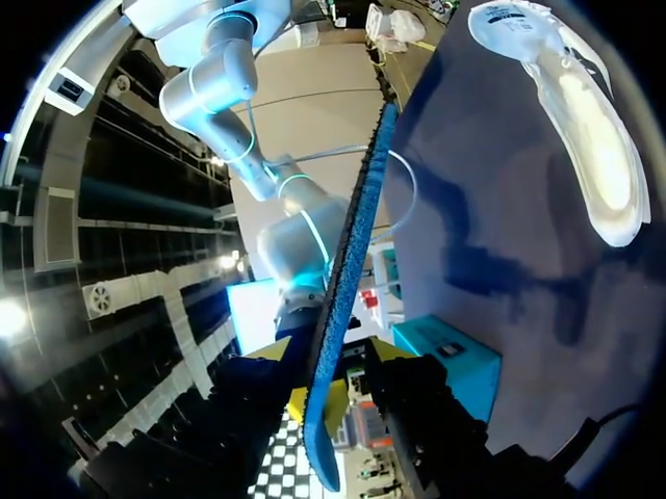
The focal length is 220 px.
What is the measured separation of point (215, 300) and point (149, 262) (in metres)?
2.387

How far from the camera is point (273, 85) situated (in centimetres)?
187.5

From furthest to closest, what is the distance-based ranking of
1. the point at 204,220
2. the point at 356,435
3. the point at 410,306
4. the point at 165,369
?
the point at 204,220 → the point at 165,369 → the point at 356,435 → the point at 410,306

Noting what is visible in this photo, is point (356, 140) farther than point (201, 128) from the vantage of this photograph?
Yes

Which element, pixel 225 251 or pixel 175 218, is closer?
pixel 175 218

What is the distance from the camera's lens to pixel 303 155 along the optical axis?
6.681 feet

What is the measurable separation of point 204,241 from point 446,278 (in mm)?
6111

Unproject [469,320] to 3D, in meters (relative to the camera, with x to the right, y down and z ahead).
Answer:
(0.327, 0.156, 0.428)

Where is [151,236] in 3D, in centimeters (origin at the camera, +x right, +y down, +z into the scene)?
(-386.9, -39.1, 356.7)

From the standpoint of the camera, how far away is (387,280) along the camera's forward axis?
1778 mm

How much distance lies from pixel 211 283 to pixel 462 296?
619.5 centimetres

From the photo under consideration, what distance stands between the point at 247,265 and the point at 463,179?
20.688 feet

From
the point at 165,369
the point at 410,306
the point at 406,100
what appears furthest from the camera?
the point at 165,369

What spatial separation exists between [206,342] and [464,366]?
19.794 ft

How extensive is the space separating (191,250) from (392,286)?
5.072 meters

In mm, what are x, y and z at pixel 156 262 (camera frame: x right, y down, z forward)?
(-3773, 170, 3666)

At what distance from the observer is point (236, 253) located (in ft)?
20.350

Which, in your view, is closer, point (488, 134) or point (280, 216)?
point (488, 134)

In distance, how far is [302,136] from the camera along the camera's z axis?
2004 mm

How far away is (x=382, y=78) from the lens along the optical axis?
1.935m

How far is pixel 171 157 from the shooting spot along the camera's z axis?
4.053m

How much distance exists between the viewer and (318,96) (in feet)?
6.388

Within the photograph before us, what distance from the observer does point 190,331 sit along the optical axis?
4335 mm
